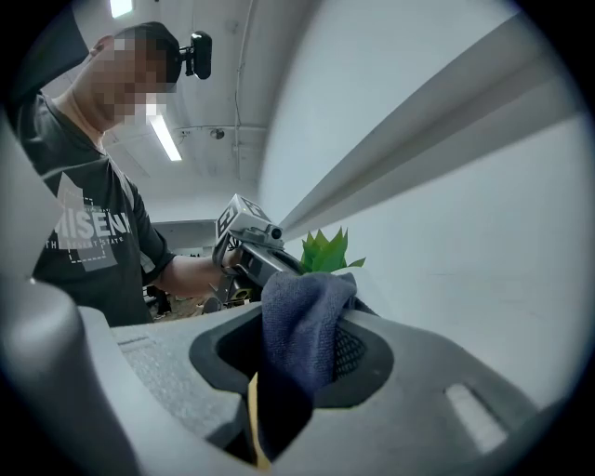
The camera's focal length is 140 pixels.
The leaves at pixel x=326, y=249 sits 0.158 m from the camera.
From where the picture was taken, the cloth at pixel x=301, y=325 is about 0.082 m away.
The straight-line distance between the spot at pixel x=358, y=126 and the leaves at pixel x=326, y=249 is 0.430 m.
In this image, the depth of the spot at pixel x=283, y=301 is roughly 0.083 m.
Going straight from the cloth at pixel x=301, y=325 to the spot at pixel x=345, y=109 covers 0.610 m.
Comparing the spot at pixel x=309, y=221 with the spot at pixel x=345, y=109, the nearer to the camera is the spot at pixel x=345, y=109.
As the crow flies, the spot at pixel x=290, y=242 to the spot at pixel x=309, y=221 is 0.494 m.
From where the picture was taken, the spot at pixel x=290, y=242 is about 1.490 m away.
